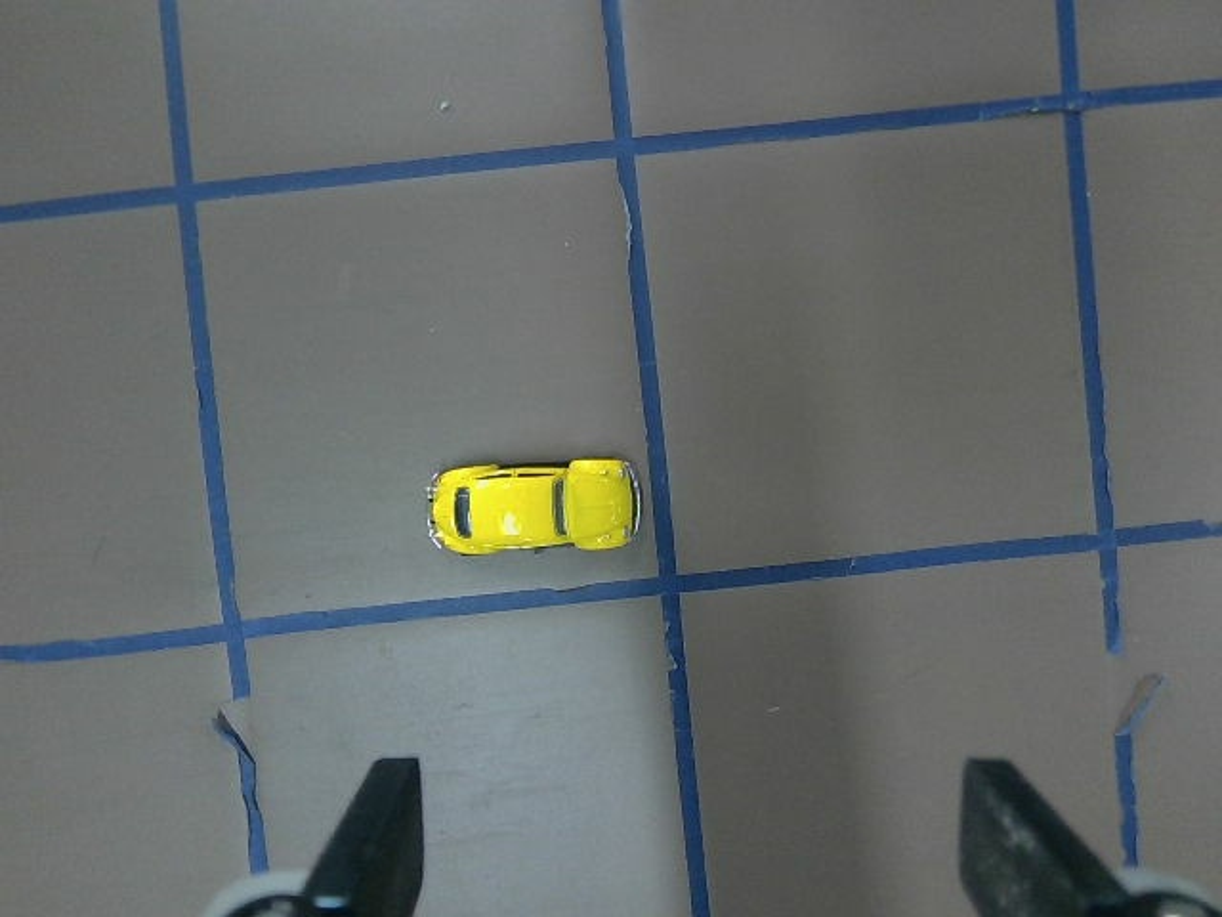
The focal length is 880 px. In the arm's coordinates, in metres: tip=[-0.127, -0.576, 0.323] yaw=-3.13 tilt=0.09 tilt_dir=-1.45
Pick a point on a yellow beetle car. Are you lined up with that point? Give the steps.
Yellow beetle car: pixel (583, 505)
Going straight down, the gripper lands at: (645, 556)
Gap right in the image: about -0.034 m
Gap up in the image: about 0.030 m
Image right, in the arm's axes = (cos(yaw), sin(yaw)) = (cos(-3.13), sin(-3.13)) = (-1.000, -0.012)
Image up, in the arm's axes = (-sin(yaw), cos(yaw)) = (0.012, -1.000)
Move = gap right * image right + gap up * image up = -0.034 * (-1.000, -0.012) + 0.030 * (0.012, -1.000) = (0.034, -0.030) m
Goal = tip + move = (-0.127, -0.576) + (0.034, -0.030) = (-0.093, -0.606) m
Length of the move = sqrt(0.034^2 + (-0.030)^2) = 0.045 m
Lined up (within 0.02 m)? 0.045 >= 0.02, so no
